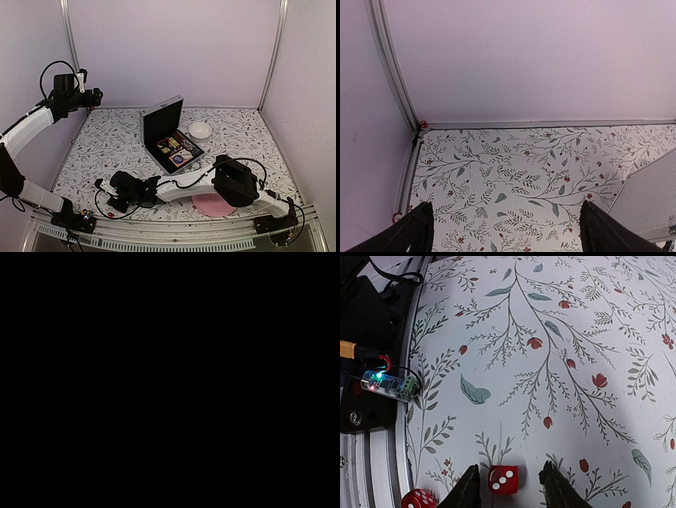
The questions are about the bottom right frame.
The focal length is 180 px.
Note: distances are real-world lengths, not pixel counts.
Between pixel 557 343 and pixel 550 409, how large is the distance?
2.11 inches

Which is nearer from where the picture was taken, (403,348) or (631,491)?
(631,491)

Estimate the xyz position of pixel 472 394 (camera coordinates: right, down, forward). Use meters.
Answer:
(-0.025, 0.009, 0.121)

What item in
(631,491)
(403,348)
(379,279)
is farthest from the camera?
(379,279)

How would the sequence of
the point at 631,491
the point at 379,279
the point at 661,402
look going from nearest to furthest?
the point at 631,491
the point at 661,402
the point at 379,279

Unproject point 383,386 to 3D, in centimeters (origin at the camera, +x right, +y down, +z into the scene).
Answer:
(-9.4, 0.4, 11.2)

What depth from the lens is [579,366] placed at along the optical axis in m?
0.12

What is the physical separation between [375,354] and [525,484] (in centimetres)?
12.4

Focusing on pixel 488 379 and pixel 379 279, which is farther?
pixel 379 279

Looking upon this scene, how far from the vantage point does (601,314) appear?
0.14 m

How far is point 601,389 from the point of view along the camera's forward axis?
0.12 metres

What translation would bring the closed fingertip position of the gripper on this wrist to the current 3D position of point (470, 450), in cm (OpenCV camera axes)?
(-2.5, -0.9, 1.1)

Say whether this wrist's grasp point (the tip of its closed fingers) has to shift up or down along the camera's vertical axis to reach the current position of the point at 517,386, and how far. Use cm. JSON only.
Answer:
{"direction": "up", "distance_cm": 4.8}

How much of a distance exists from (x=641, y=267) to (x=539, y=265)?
17.7 cm

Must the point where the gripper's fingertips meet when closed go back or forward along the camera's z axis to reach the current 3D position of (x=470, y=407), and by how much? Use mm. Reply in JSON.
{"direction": "forward", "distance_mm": 24}

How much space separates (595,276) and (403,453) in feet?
0.86

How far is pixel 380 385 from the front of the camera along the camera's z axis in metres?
0.11

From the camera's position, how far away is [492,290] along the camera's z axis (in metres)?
0.17

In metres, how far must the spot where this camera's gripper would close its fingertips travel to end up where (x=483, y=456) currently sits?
0.02

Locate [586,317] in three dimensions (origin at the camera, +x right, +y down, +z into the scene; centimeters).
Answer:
(7.1, -5.8, 14.5)

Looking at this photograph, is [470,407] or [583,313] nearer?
[470,407]

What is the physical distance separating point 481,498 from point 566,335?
0.13 meters

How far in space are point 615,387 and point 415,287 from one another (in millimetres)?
250

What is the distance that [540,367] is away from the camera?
0.13 metres

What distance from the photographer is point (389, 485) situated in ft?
0.31

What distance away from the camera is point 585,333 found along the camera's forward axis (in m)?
0.14

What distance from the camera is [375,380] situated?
11.1 centimetres
